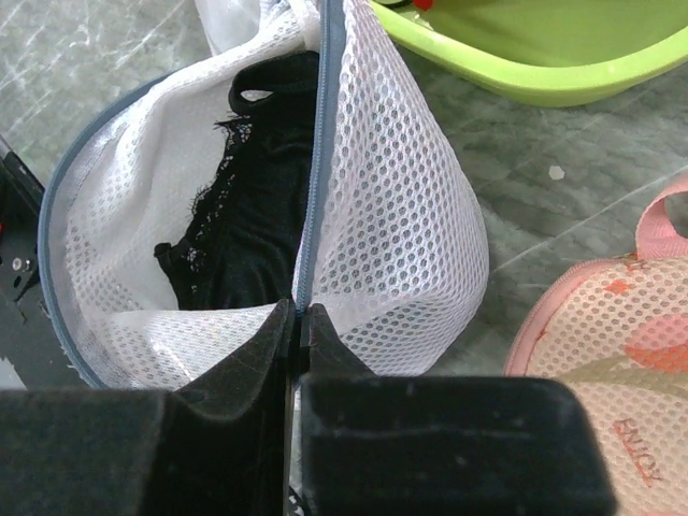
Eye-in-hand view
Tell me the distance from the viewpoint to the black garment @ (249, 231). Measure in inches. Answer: 9.6 in
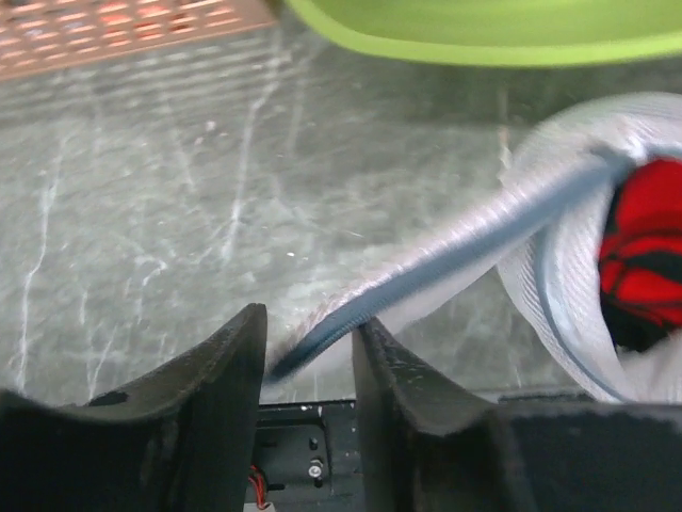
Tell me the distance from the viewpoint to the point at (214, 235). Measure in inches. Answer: 12.7 in
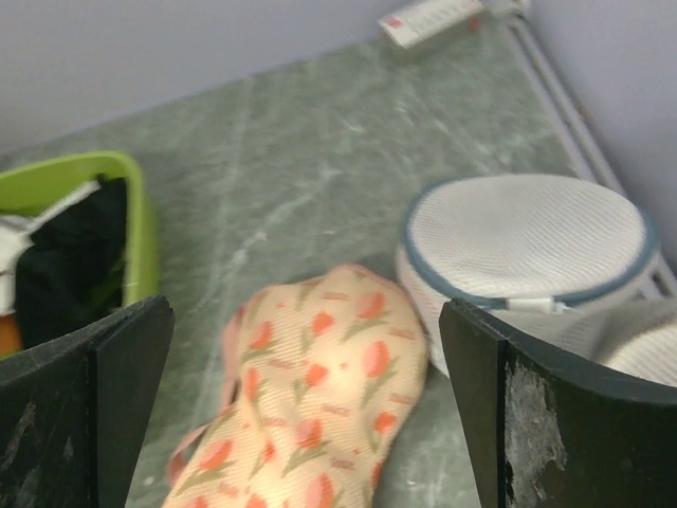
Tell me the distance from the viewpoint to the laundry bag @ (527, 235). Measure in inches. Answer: 12.2 in
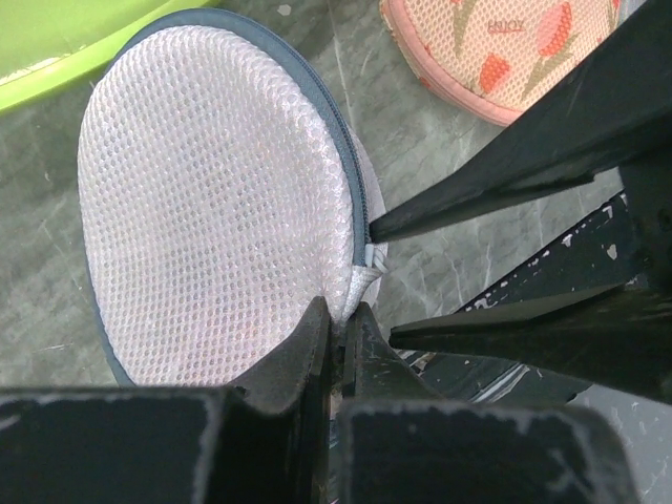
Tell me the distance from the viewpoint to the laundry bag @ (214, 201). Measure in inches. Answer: 6.6 in
